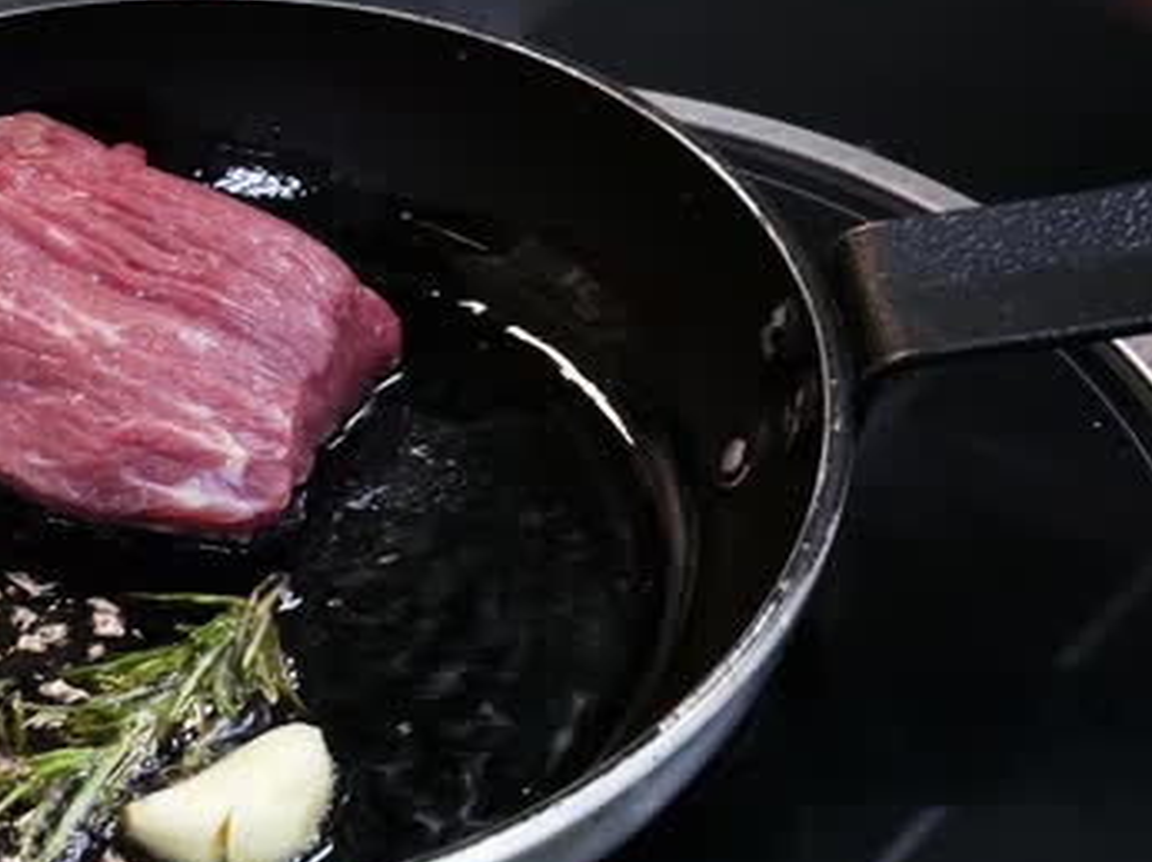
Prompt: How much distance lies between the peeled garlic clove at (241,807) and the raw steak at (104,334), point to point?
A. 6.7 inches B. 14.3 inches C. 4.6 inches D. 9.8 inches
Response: C

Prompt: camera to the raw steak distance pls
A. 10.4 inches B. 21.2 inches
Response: B

